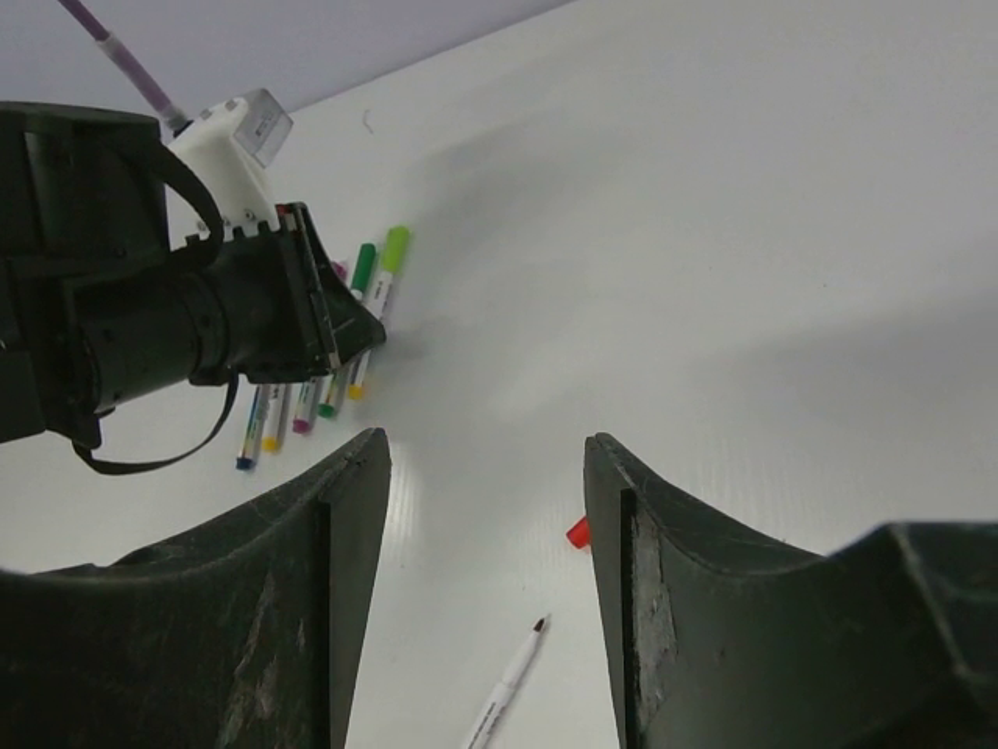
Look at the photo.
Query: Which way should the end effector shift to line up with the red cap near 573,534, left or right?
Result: right
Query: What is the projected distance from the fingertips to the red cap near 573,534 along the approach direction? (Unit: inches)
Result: 2.1
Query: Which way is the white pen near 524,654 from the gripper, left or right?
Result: right
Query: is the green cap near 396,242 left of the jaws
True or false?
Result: true
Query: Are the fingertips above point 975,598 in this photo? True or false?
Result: true
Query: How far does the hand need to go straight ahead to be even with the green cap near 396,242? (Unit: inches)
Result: 11.6
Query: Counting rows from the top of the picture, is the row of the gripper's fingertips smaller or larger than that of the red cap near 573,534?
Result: smaller
